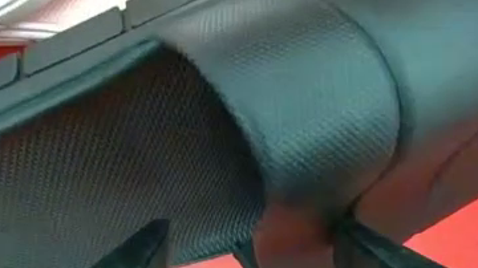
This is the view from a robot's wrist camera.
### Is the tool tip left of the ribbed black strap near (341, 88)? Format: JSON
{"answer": true}

